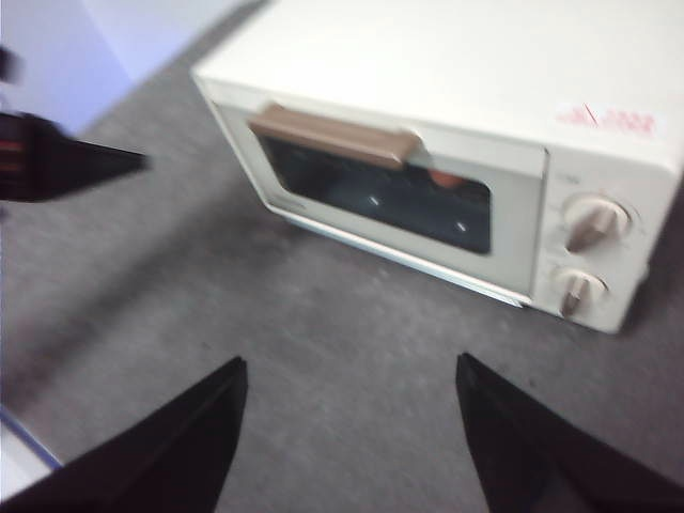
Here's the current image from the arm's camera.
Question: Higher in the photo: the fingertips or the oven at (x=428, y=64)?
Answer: the oven at (x=428, y=64)

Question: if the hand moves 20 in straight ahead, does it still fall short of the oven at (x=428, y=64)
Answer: no

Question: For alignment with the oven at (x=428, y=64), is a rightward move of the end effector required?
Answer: yes

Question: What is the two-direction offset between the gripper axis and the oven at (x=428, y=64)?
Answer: 2.0 in right / 2.9 in up

